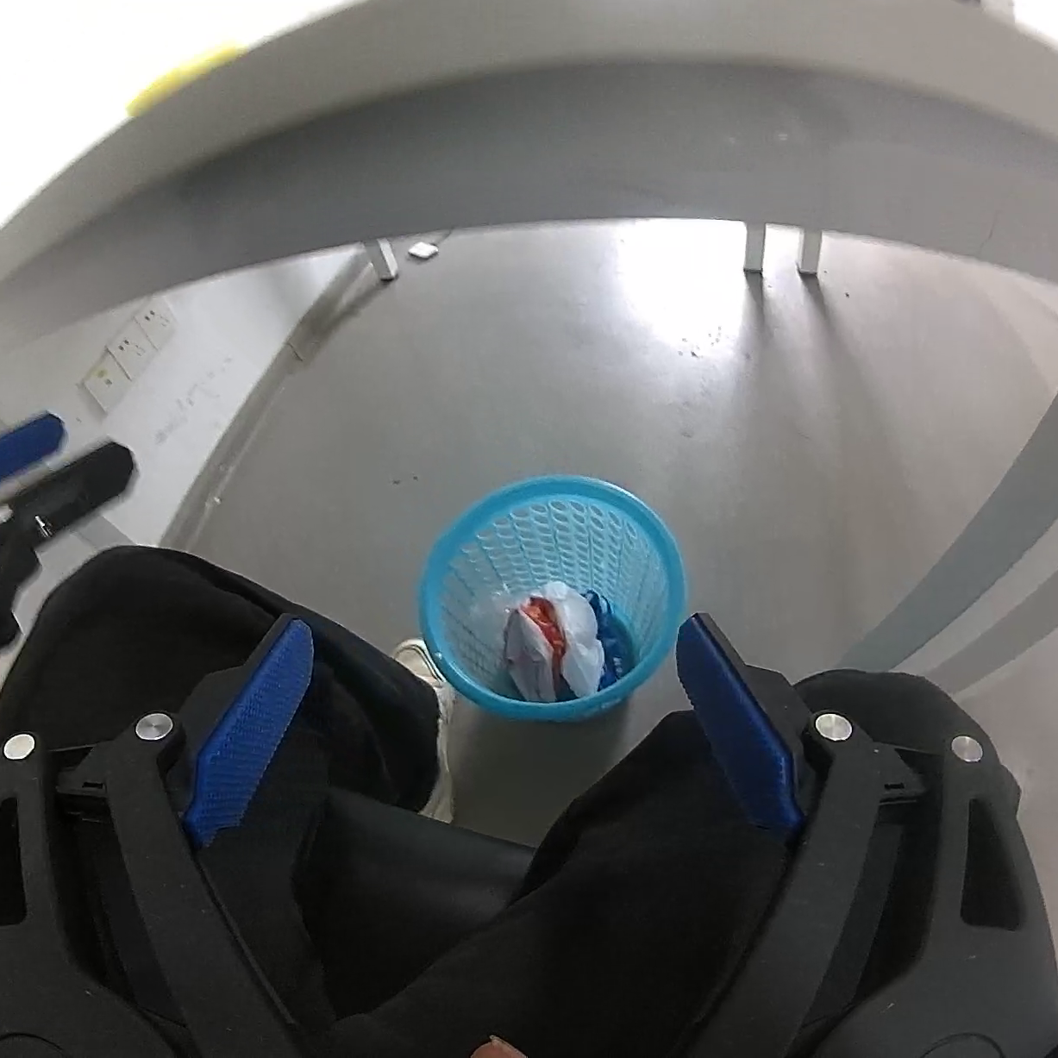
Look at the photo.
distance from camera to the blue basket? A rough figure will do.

The depth is 65 cm.

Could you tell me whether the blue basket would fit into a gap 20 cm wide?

No.

